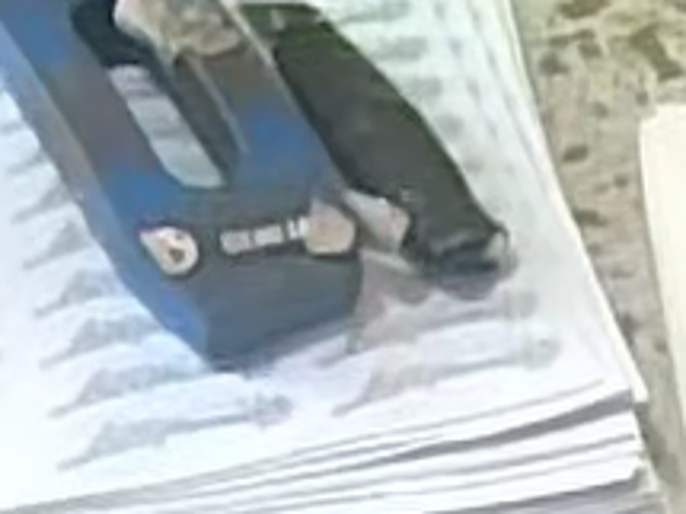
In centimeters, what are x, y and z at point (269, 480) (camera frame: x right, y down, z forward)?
(-1.5, 4.5, 42.6)

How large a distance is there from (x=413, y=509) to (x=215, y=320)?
0.198 feet

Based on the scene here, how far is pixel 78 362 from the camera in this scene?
1.483 ft

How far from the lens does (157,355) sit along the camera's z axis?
0.451 metres

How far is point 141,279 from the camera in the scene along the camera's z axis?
45.8 centimetres

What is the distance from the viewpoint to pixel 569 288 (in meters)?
0.457

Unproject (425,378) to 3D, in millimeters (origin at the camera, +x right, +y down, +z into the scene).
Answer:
(17, 25, 440)

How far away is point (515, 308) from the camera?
1.493ft

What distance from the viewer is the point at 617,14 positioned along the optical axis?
555mm

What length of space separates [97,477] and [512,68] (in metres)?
0.157

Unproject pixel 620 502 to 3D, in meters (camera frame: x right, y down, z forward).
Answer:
(0.056, 0.050, 0.424)

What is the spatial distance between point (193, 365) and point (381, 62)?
10.9 cm

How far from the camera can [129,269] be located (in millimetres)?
461

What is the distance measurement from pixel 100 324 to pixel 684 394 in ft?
0.417

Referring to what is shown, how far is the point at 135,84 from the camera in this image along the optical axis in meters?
0.510

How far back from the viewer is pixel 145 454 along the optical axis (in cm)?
43.1

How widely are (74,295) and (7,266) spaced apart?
0.019 m
